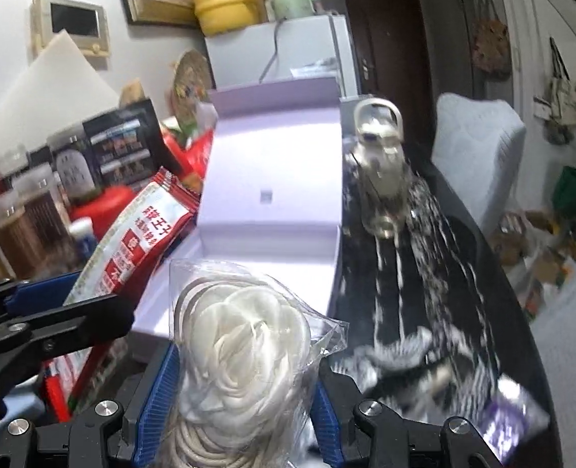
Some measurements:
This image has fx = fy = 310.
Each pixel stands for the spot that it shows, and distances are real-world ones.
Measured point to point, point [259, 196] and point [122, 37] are 661 mm apart.
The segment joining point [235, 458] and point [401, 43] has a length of 4133 mm.
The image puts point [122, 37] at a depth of 648 mm.
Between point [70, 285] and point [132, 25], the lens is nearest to point [70, 285].
